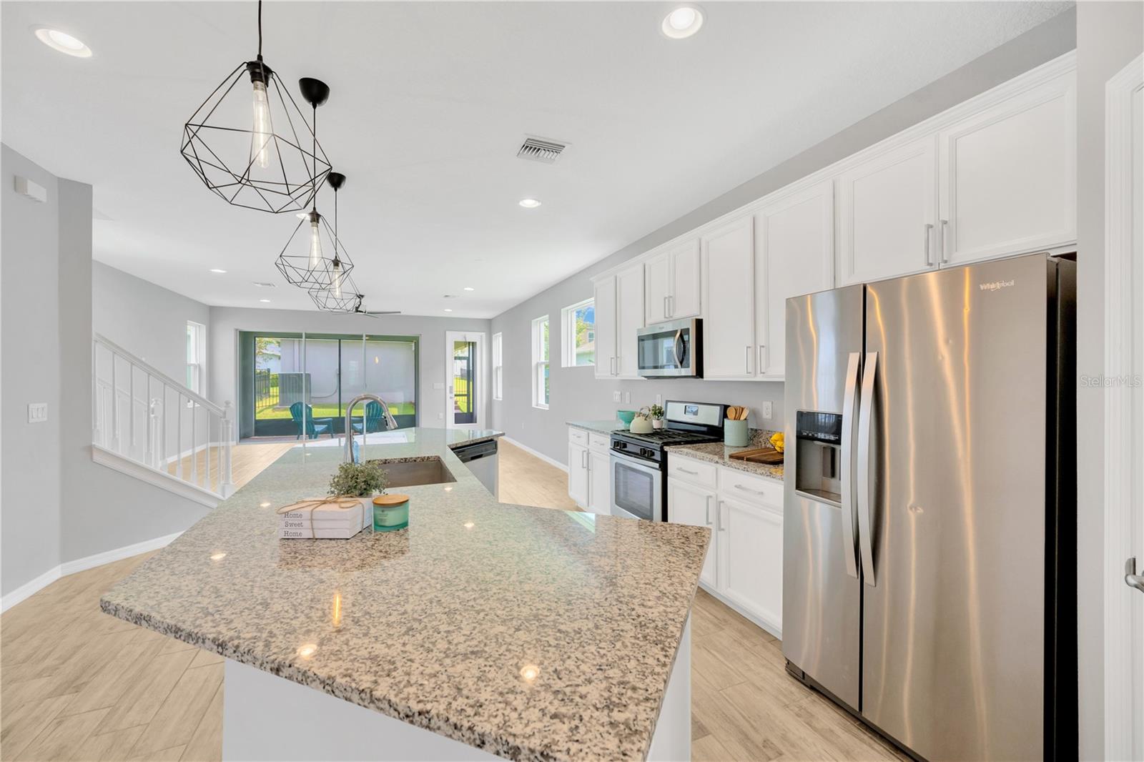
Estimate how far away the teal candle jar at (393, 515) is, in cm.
139.0
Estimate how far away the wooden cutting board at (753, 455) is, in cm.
260.0
